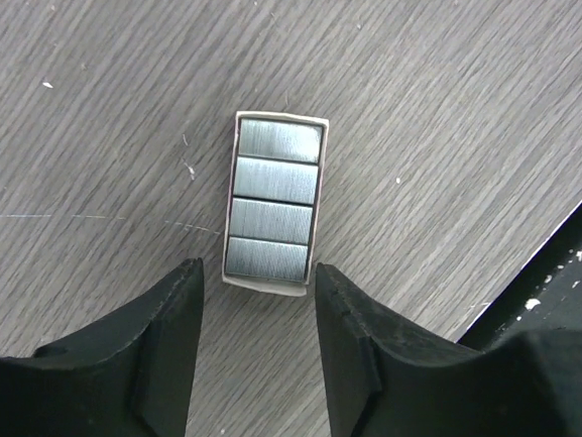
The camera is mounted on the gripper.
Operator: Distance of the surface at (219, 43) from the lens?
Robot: About 14.4 cm.
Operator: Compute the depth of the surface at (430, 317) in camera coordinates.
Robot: About 16.5 cm.
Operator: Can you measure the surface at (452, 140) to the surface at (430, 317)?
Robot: About 6.5 cm.
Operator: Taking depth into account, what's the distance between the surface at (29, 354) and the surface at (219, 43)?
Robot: About 13.1 cm.
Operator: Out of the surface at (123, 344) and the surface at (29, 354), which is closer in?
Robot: The surface at (123, 344).
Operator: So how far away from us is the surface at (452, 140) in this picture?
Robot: About 15.6 cm.
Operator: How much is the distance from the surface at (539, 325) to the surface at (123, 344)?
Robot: About 15.4 cm.
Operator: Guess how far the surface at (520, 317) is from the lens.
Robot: About 16.7 cm.
